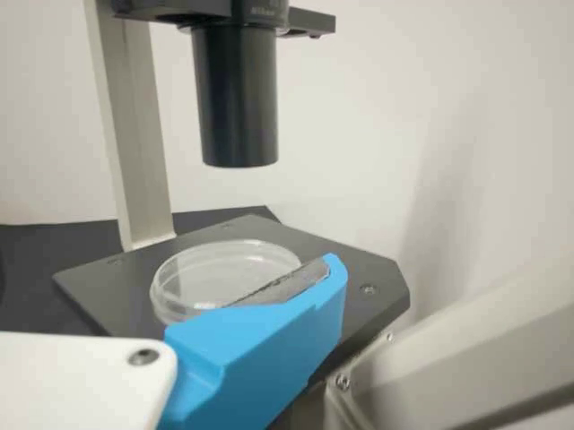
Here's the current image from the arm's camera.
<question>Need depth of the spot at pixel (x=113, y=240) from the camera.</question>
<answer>about 30.1 inches</answer>
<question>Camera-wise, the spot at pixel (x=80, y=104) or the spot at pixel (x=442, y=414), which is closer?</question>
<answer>the spot at pixel (x=442, y=414)</answer>
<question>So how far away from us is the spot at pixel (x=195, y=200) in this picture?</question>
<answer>about 36.3 inches</answer>
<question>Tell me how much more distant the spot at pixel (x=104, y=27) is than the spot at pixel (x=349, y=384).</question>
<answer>about 4.3 inches</answer>
